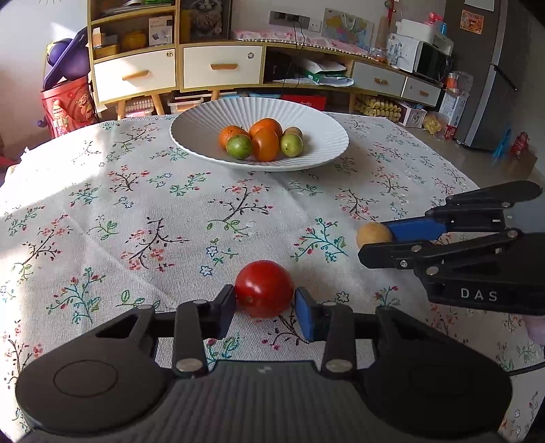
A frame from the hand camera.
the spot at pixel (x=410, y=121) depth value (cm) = 150
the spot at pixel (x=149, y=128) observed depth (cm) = 33
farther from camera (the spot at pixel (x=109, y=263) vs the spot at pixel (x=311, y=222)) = spot at pixel (x=311, y=222)
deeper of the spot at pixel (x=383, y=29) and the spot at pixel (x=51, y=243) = spot at pixel (x=383, y=29)
